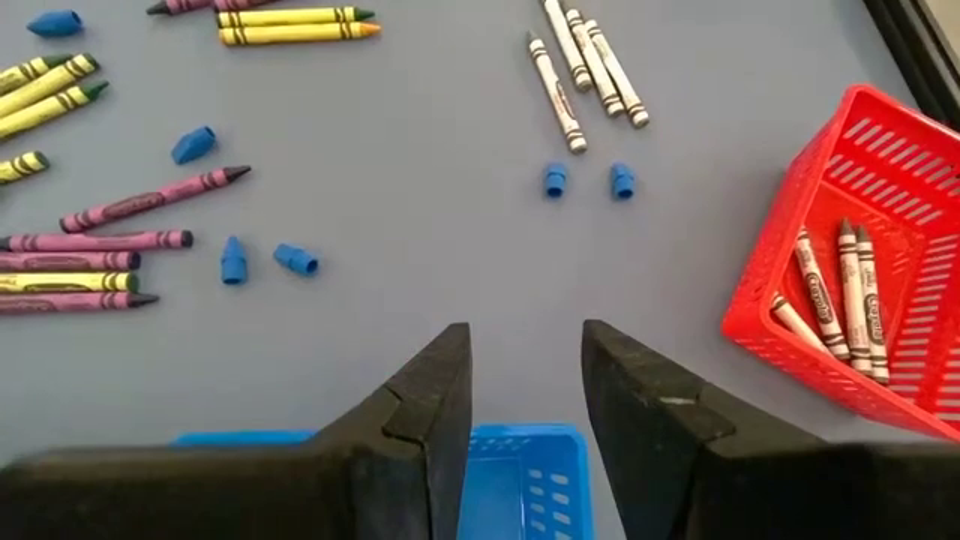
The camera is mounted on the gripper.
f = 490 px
Q: How far and in which direction is the yellow crayon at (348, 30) from the gripper's fingertips? Give it as x, y, z in millimetres using camera axes x right, y up, z backward.
A: (-90, 161, -180)
